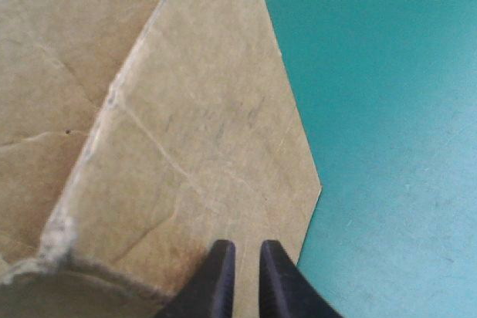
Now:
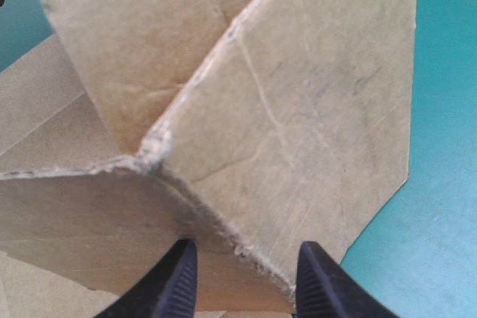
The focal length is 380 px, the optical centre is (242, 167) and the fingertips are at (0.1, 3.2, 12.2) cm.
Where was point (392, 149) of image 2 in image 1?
[300, 166]
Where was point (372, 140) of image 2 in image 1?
[280, 163]
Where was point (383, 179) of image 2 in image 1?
[301, 196]
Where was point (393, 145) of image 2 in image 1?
[299, 162]
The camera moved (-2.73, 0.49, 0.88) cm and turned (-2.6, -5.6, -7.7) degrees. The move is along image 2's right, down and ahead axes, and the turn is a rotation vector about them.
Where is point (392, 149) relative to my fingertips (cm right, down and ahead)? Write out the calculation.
Same point in image 1: (300, 166)
Lens distortion: small
Without the rotation = (300, 166) rotated by (2.6, 5.6, 7.7) degrees = (339, 159)
Disparity in x = 339 - 392 = -53 px
Pixels from centre = 339 - 242 = 97 px
Depth = (focal length * move right - pixels from centre * move ahead) / disparity = (380 * (-2.73) - 97 * 0.88) / (-53) = (-1037.4 - 85.36) / (-53) = -1122.76 / (-53) = 21.2 cm
Right of the camera = (x - centre x) * depth / focal length = (392 - 242) * 21.2 / 380 = 8.4 cm
Down from the camera = (y - centre y) * depth / focal length = (149 - 167) * 21.2 / 380 = -1.0 cm
Offset = (right, down, depth) - fingertips = (8.4, -1.0, 21.2) - (0.1, 3.2, 12.2) = (8.3, -4.2, 9.0) cm
Is that point where the fingertips would close? no
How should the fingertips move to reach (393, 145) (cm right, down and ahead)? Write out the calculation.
Same point in image 1: (299, 162)
Lens distortion: small
Without the rotation = (299, 162) rotated by (2.6, 5.6, 7.7) degrees = (339, 155)
Disparity in x = 339 - 393 = -54 px
Pixels from centre = 339 - 242 = 97 px
Depth = (focal length * move right - pixels from centre * move ahead) / disparity = (380 * (-2.73) - 97 * 0.88) / (-54) = (-1037.4 - 85.36) / (-54) = -1122.76 / (-54) = 20.8 cm
Right of the camera = (x - centre x) * depth / focal length = (393 - 242) * 20.8 / 380 = 8.3 cm
Down from the camera = (y - centre y) * depth / focal length = (145 - 167) * 20.8 / 380 = -1.2 cm
Offset = (right, down, depth) - fingertips = (8.3, -1.2, 20.8) - (0.1, 3.2, 12.2) = (8.2, -4.4, 8.6) cm
Is that point where the fingertips would close? no
